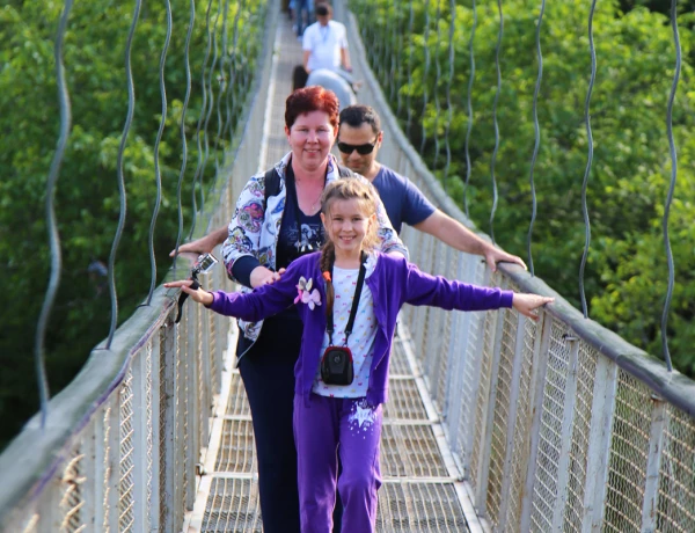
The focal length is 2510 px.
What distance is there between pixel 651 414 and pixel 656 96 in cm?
2746

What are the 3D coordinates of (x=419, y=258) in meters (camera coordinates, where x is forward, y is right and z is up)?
(14.52, 0.42, 0.04)

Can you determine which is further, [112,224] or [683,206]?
[112,224]

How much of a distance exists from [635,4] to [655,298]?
59.2 ft

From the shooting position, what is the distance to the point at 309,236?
6.87m

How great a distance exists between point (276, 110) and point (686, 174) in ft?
17.9

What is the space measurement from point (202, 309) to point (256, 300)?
3.05 meters

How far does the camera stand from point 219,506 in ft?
29.6

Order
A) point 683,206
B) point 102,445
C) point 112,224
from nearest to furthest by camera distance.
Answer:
point 102,445 < point 683,206 < point 112,224

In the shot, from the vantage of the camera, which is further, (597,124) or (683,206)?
(597,124)

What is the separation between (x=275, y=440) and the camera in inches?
275

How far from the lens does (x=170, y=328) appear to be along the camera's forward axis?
725 centimetres

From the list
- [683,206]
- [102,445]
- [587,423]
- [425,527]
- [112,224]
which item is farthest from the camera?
[112,224]

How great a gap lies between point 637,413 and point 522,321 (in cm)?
237

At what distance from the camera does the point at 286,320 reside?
6889 millimetres

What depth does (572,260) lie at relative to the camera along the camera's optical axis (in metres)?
29.8

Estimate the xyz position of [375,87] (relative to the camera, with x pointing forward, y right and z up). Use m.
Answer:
(24.73, 0.28, 1.77)

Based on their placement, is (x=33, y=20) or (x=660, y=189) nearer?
(x=660, y=189)

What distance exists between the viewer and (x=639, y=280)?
26.4 m

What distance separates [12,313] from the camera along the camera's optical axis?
3489cm

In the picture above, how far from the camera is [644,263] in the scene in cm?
2687

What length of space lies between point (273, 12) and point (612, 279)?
7814 mm

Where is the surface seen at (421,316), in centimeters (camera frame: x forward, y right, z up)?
(1403, 41, -28)
